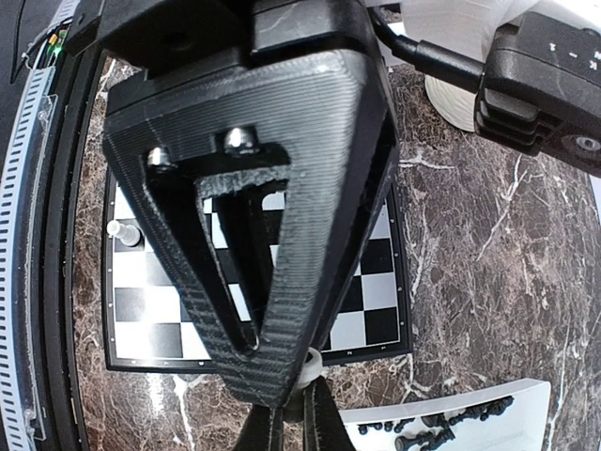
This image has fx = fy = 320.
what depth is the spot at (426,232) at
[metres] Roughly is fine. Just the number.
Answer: 0.31
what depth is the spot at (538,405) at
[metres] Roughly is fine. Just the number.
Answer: 0.25
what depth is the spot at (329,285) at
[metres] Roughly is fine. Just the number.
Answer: 0.06
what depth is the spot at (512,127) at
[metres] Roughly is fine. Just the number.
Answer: 0.08
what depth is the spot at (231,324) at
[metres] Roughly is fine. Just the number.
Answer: 0.08
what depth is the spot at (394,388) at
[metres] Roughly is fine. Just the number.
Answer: 0.27
